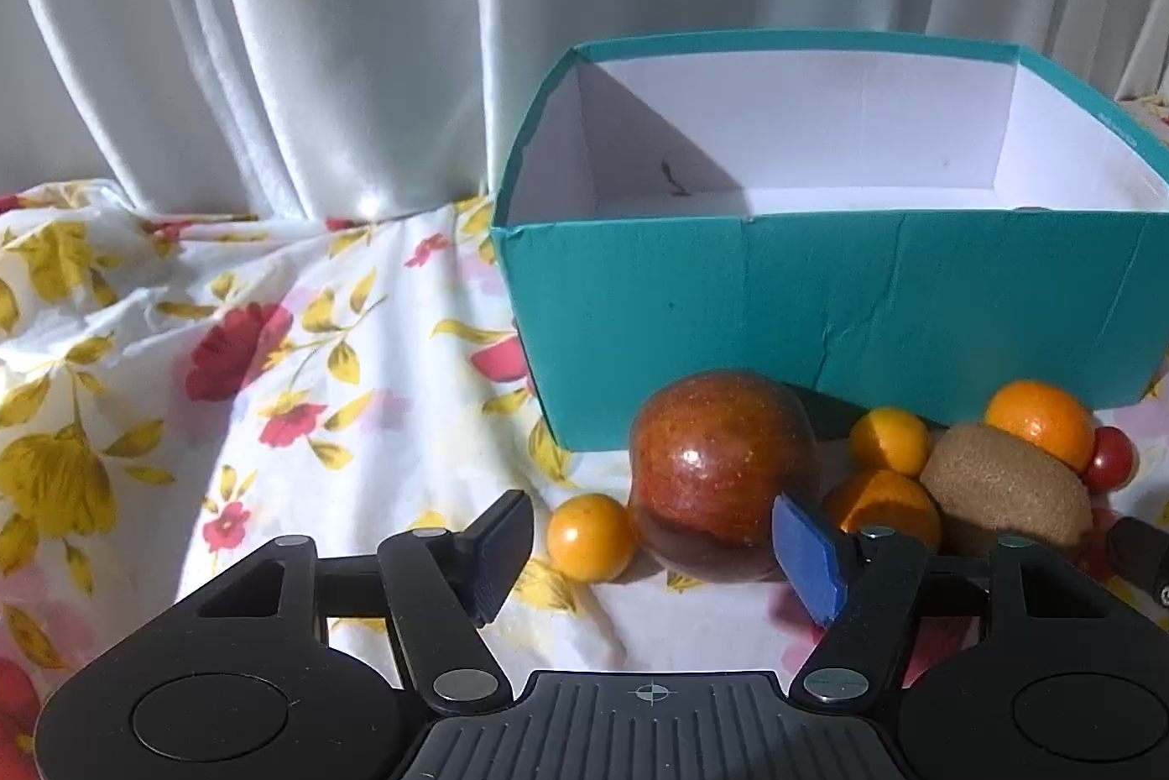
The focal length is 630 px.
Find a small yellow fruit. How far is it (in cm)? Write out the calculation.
Pixel: (590, 536)
Opposite edges: (587, 493), (597, 584)
Apparent span = √((597 - 587)² + (584 - 493)²) = 92 px
Actual span ≈ 3.1 cm
Distance = focal length × actual span / apparent span = 630 × 3.1 / 92 = 21.2 cm
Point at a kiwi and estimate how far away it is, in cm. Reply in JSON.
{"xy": [1005, 499], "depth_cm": 18.0}
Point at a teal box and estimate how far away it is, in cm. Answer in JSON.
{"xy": [858, 301], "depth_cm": 19.9}
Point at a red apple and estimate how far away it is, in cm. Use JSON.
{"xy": [720, 469], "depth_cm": 17.4}
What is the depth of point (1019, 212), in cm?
17.5
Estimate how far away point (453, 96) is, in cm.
37.3
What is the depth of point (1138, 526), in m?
0.177
